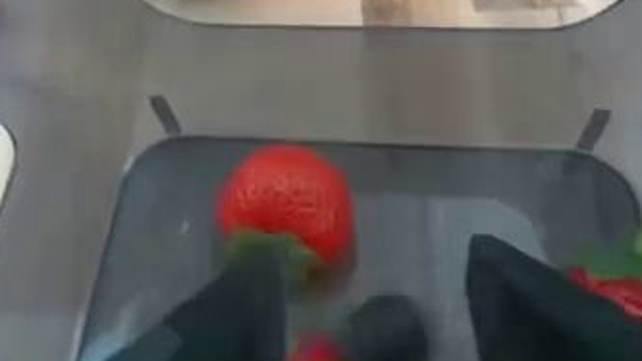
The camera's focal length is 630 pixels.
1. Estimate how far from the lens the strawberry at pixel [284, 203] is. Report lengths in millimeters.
approximately 173 millimeters
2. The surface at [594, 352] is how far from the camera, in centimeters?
approximately 6.7 centimeters
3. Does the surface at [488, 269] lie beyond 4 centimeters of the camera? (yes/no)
yes
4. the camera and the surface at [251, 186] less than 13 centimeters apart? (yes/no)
no
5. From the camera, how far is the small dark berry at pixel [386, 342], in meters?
approximately 0.189 meters
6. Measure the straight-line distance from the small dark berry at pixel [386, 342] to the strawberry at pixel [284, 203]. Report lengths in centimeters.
approximately 5.3 centimeters
